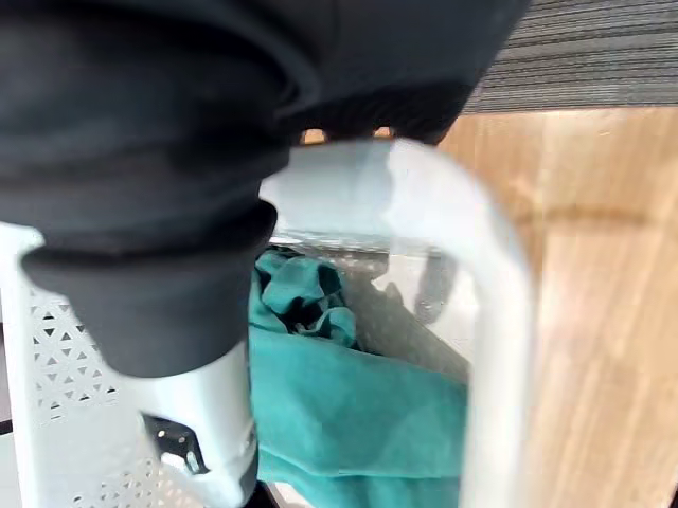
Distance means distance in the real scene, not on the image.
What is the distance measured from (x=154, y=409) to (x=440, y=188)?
0.267ft

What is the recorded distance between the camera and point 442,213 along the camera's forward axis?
76 mm

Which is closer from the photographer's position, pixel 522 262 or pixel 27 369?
pixel 522 262

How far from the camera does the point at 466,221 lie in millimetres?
73

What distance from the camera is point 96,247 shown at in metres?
0.050

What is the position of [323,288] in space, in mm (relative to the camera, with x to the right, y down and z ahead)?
(-4, 14, 199)

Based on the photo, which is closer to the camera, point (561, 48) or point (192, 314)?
point (192, 314)

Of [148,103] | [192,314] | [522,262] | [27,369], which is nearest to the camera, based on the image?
[148,103]

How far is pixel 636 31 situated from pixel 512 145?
0.550m

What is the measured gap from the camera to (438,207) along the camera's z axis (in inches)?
2.99

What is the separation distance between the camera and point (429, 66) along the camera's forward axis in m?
0.062

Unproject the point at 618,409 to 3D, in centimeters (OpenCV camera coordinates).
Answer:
(13.2, 6.6, 14.6)

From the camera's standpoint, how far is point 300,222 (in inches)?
3.45

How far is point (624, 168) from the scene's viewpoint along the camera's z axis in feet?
0.458

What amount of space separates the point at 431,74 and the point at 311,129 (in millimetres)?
28

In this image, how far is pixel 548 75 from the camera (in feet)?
1.744

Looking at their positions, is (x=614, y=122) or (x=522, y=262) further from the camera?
(x=614, y=122)

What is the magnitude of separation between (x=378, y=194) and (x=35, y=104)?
0.063 meters

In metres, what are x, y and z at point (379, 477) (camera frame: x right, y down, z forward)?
(0.025, 0.107, 0.162)

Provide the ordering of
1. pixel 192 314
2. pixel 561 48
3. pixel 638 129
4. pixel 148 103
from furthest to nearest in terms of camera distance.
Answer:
pixel 561 48 > pixel 638 129 > pixel 192 314 > pixel 148 103

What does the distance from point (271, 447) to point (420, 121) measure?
0.167 metres

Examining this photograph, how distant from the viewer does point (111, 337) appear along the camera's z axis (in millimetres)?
61

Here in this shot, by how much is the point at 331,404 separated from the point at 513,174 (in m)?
0.152
